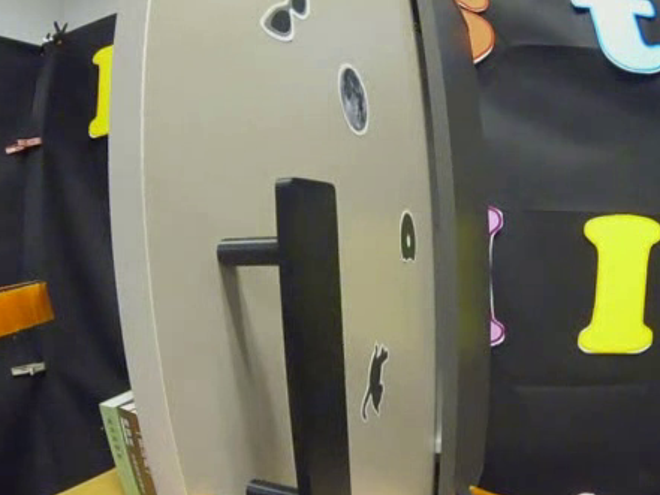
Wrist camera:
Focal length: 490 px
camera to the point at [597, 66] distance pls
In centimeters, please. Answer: The point at [597, 66] sits about 79.0 centimeters away.
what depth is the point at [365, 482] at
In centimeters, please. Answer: Depth: 24.9 centimeters.
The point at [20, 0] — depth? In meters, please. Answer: The point at [20, 0] sits about 1.182 meters away.
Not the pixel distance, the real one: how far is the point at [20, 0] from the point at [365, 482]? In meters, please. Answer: It's about 1.827 meters.
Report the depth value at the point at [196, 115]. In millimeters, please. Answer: About 129 millimeters from the camera.
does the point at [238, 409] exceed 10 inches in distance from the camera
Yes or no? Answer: No.
